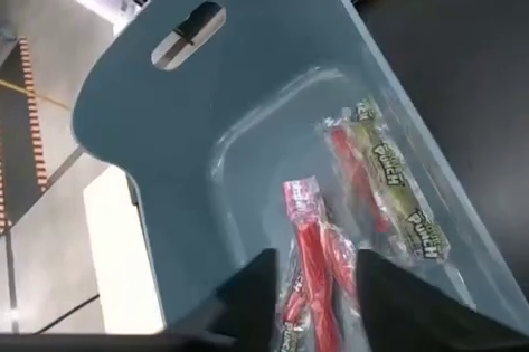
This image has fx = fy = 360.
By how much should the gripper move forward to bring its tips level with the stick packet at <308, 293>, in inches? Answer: 4.2
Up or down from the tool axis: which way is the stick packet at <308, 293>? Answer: down
